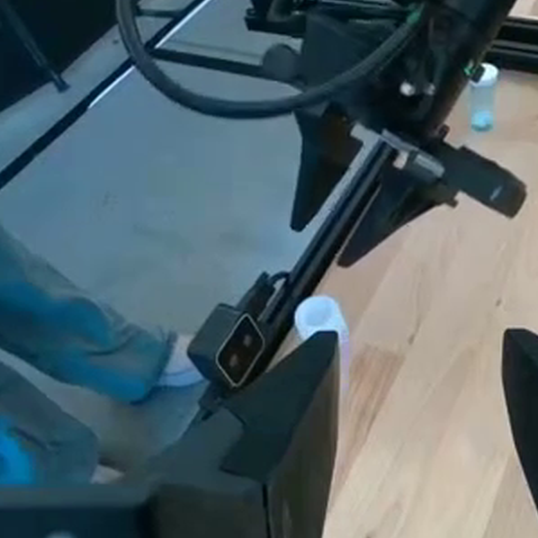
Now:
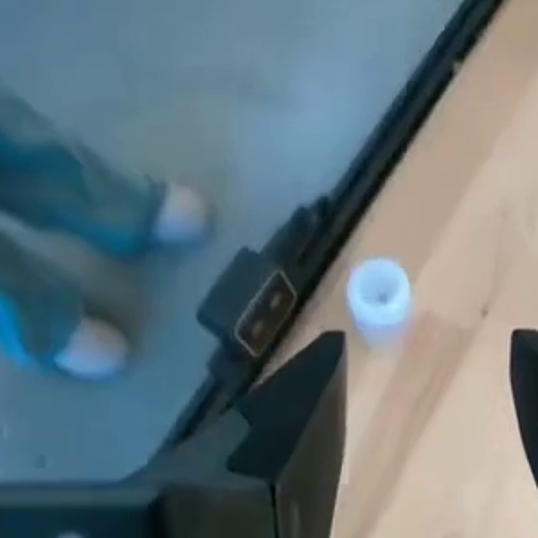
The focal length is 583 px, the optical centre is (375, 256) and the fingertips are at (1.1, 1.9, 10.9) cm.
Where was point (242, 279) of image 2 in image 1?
[220, 322]
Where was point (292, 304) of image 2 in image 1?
[261, 350]
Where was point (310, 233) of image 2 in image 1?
[274, 296]
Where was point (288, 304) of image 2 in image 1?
[258, 348]
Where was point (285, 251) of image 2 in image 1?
[254, 305]
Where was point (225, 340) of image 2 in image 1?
[209, 369]
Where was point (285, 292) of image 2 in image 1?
[254, 335]
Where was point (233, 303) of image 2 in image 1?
[214, 338]
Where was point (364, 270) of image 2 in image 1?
[308, 303]
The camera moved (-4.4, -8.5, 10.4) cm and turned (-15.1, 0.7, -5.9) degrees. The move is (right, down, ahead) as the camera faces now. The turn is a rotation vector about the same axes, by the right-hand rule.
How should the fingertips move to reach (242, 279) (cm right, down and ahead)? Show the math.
Same point in image 1: (220, 322)
Lens distortion: small
Corrected for the turn = (220, 322) rotated by (15.1, -0.7, 5.9) degrees = (213, 151)
Disparity in y = 151 - 279 = -128 px
Pixels from centre = 151 - 256 = -105 px
Depth = (focal length * move down - pixels from centre * move ahead) / disparity = (583 * (-8.5) - (-105) * 10.4) / (-128) = (-4955.5 - (-1092)) / (-128) = -3863.5 / (-128) = 30.2 cm
Right of the camera = (x - centre x) * depth / focal length = (242 - 375) * 30.2 / 583 = -6.9 cm
Down from the camera = (y - centre y) * depth / focal length = (279 - 256) * 30.2 / 583 = 1.2 cm
From the fingertips = (right, down, depth) - fingertips = (-6.9, 1.2, 30.2) - (1.1, 1.9, 10.9) = (-8.0, -0.7, 19.3) cm
Would closing now pinch that exact spot? no
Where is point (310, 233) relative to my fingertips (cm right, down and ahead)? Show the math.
Same point in image 1: (274, 296)
Lens distortion: small
Corrected for the turn = (274, 296) rotated by (15.1, -0.7, 5.9) degrees = (269, 130)
Disparity in y = 130 - 233 = -103 px
Pixels from centre = 130 - 256 = -126 px
Depth = (focal length * move down - pixels from centre * move ahead) / disparity = (583 * (-8.5) - (-126) * 10.4) / (-103) = (-4955.5 - (-1310.4)) / (-103) = -3645.1 / (-103) = 35.4 cm
Right of the camera = (x - centre x) * depth / focal length = (310 - 375) * 35.4 / 583 = -3.9 cm
Down from the camera = (y - centre y) * depth / focal length = (233 - 256) * 35.4 / 583 = -1.4 cm
From the fingertips = (right, down, depth) - fingertips = (-3.9, -1.4, 35.4) - (1.1, 1.9, 10.9) = (-5.0, -3.3, 24.5) cm
Would closing now pinch that exact spot? no
